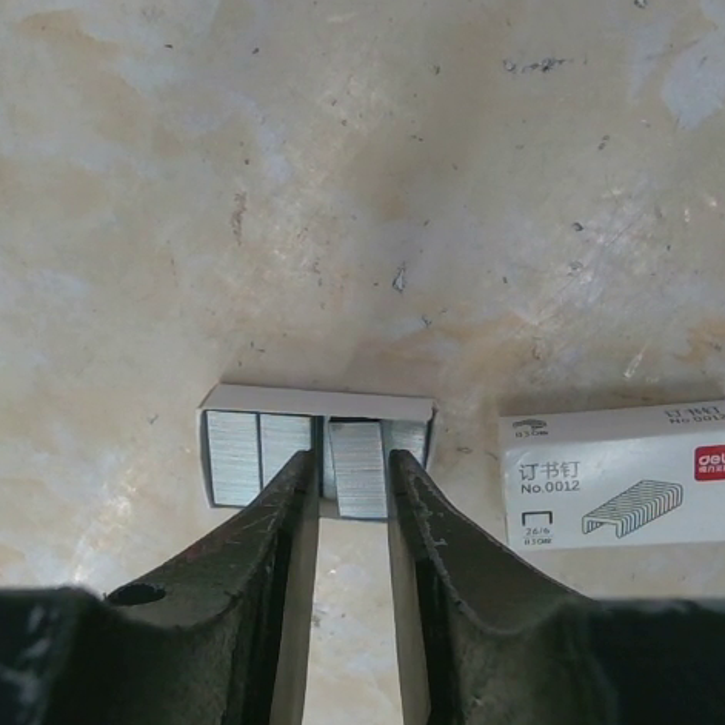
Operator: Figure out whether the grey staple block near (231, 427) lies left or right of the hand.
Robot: Left.
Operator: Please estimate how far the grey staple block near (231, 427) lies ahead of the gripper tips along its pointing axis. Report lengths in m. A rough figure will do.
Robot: 0.01 m.
